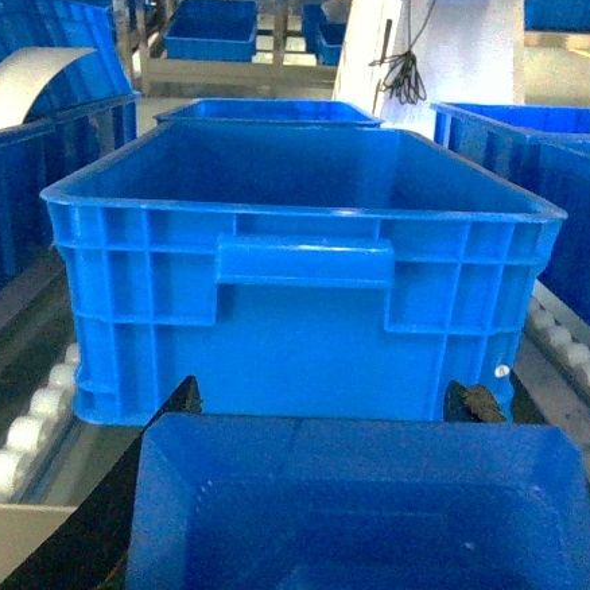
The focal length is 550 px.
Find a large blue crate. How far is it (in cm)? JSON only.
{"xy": [279, 263], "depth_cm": 30.8}
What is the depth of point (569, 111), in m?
1.11
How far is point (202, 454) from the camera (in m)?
0.07
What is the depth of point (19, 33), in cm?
70.3
